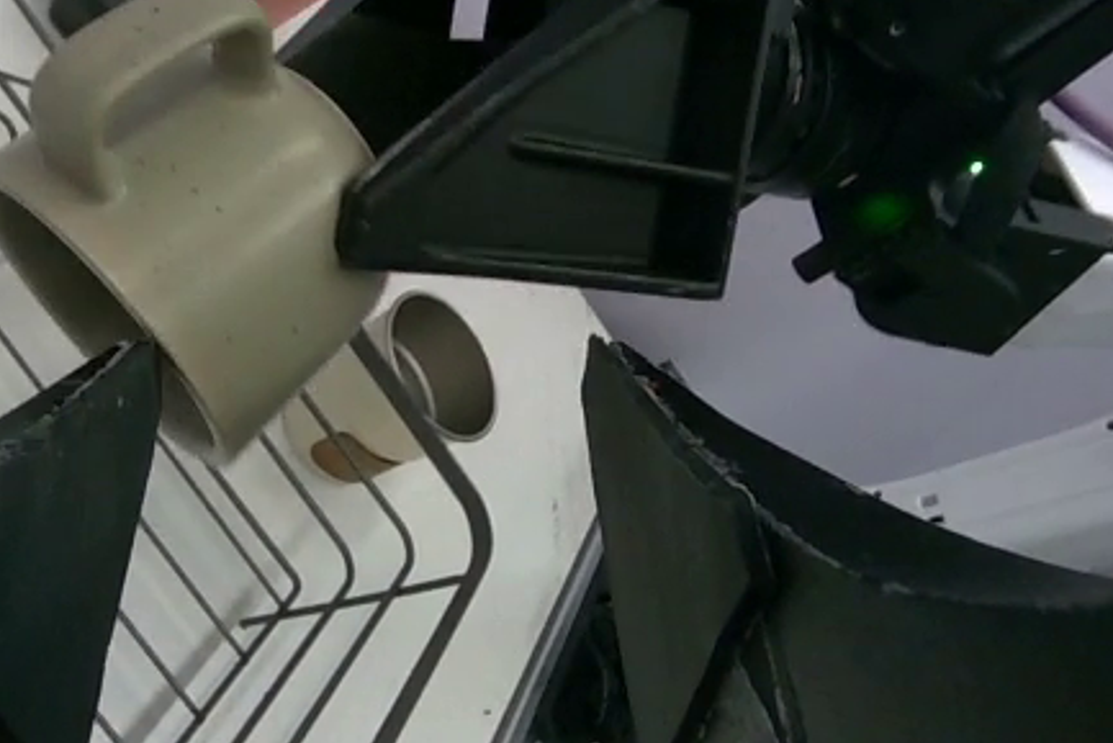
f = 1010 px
**Turning the picture 90 degrees anticlockwise into portrait, which half would hold the beige cup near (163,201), the bottom or top?**
bottom

**Should someone behind the camera, looking the same way, grab the beige cup with their right or left hand if they want to reach across their body?**
right

